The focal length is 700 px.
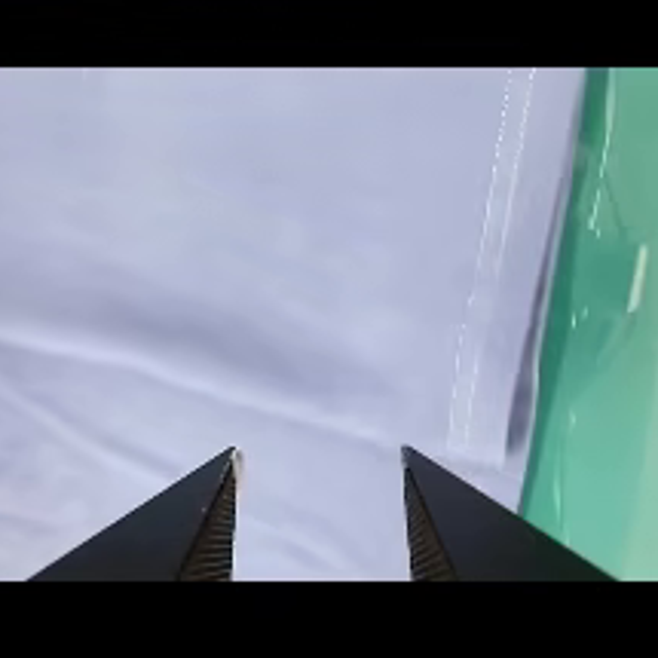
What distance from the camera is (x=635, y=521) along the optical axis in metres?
0.281

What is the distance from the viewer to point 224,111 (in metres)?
0.264

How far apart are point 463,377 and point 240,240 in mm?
103

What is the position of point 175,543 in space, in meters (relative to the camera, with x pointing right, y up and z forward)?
(-0.026, -0.036, 0.116)

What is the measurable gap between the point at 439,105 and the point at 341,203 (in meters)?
0.048

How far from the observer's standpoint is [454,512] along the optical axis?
4.98 inches

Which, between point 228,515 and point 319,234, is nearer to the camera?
point 228,515

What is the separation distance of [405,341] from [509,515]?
154 millimetres

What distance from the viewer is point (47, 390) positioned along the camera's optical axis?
1.054 ft

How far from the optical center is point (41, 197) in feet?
0.954

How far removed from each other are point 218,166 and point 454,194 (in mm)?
89

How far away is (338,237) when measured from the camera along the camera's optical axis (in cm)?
27.0

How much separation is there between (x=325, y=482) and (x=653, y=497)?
0.423 ft

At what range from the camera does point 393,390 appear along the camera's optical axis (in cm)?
28.4

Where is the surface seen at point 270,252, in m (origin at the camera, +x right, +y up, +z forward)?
(-0.023, 0.030, 0.277)

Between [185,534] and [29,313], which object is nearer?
[185,534]

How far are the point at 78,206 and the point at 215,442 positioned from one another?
0.117m

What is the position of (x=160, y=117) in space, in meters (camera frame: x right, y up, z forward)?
(-0.065, 0.081, 0.270)

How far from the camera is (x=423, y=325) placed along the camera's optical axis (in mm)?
273

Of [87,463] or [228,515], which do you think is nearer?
[228,515]

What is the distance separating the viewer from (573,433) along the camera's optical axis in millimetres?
276
